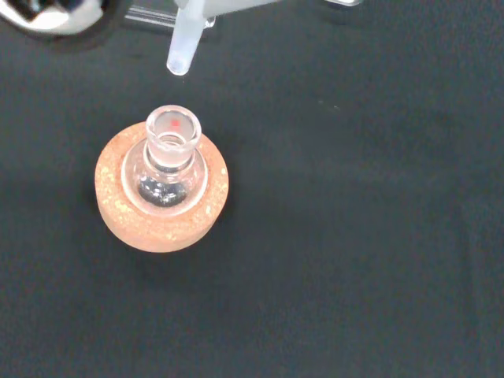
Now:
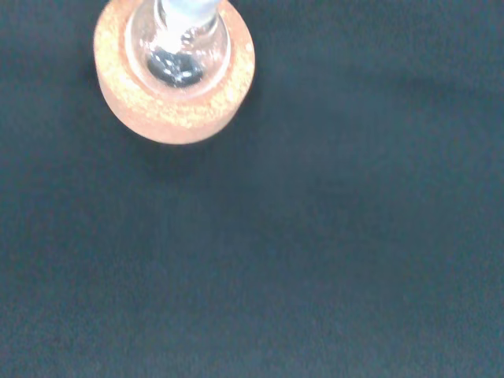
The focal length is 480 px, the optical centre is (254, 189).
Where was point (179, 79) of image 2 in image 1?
[167, 200]
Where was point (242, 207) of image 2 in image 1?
[222, 305]
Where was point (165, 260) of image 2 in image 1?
[156, 358]
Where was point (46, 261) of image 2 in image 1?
[52, 365]
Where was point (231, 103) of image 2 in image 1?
[209, 218]
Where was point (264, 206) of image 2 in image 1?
[242, 303]
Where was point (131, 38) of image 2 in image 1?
[126, 172]
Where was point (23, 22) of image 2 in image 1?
[35, 159]
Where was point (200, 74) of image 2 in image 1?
[183, 195]
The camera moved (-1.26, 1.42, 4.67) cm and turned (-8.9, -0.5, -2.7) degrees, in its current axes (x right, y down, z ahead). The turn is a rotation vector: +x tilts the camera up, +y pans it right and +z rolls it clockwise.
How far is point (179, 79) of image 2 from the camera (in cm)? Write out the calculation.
Match in image 1: (167, 200)
Lens distortion: small
Corrected for the turn = (167, 200) rotated by (8.9, 0.5, 2.7) degrees = (172, 121)
Shift in y = 121 - 79 = 42 px
Pixels from centre = 121 - 189 = -68 px
Depth = (focal length * move down - pixels from centre * move ahead) / shift = (480 * 1.42 - (-68) * 4.67) / 42 = (681.6 - (-317.56)) / 42 = 999.16 / 42 = 23.8 cm
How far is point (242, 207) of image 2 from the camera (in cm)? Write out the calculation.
Match in image 1: (222, 305)
Lens distortion: small
Corrected for the turn = (222, 305) rotated by (8.9, 0.5, 2.7) degrees = (223, 227)
Shift in y = 227 - 207 = 20 px
Pixels from centre = 227 - 189 = 38 px
Depth = (focal length * move down - pixels from centre * move ahead) / shift = (480 * 1.42 - 38 * 4.67) / 20 = (681.6 - 177.46) / 20 = 504.14 / 20 = 25.2 cm
